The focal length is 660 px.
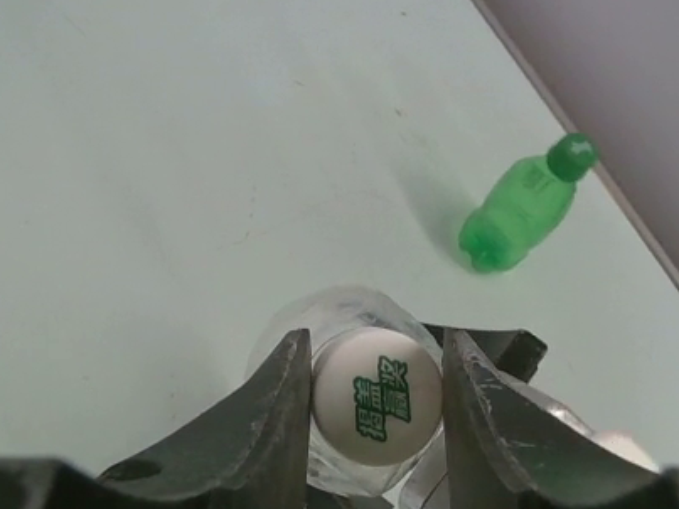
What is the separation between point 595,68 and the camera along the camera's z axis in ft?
2.34

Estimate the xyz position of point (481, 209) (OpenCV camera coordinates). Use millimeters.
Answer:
(120, -38, 550)

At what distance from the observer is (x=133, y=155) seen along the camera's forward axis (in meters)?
0.55

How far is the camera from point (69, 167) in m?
0.53

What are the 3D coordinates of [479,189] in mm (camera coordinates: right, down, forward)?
(134, -62, 624)

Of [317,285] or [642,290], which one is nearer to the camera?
[317,285]

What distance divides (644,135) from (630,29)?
11.1cm

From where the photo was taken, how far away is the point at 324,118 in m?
0.62

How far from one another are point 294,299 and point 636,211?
0.43 meters

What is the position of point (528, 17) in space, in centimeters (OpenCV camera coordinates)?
(22.4, -28.1, 77.1)

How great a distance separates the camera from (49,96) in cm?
55.9

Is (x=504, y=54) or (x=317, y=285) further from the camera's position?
(x=504, y=54)

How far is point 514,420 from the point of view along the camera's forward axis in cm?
9.0

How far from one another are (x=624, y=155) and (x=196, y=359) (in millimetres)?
517

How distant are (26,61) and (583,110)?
57.0cm

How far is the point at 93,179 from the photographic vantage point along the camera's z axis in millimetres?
534

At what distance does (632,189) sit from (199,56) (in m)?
0.48

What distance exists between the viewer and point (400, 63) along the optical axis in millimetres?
674

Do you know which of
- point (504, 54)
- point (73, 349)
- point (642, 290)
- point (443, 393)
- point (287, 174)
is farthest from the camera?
point (504, 54)

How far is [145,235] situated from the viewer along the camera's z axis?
0.52 metres

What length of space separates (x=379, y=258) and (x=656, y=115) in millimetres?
347

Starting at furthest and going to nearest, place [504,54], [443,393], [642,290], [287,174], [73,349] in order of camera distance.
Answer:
1. [504,54]
2. [642,290]
3. [287,174]
4. [73,349]
5. [443,393]
